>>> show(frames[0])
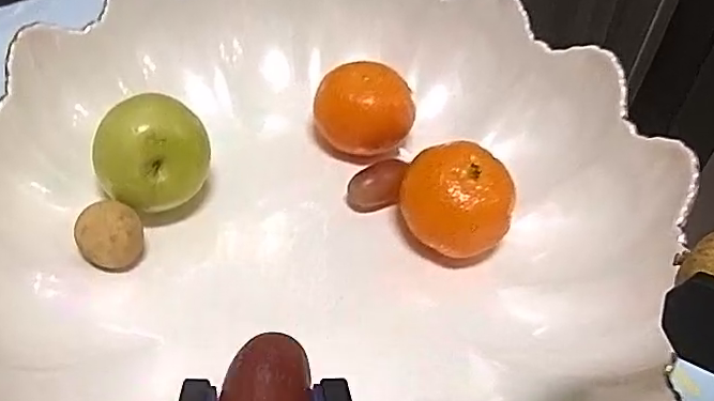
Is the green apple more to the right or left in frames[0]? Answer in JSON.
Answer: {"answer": "left"}
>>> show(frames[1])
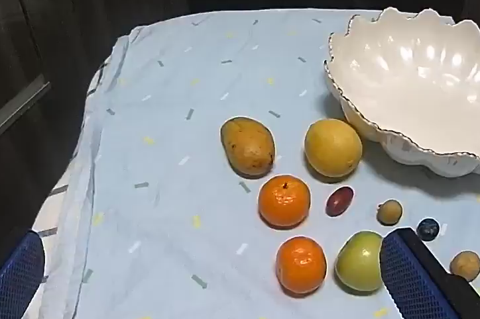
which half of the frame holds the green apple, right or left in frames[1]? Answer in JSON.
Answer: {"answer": "right"}
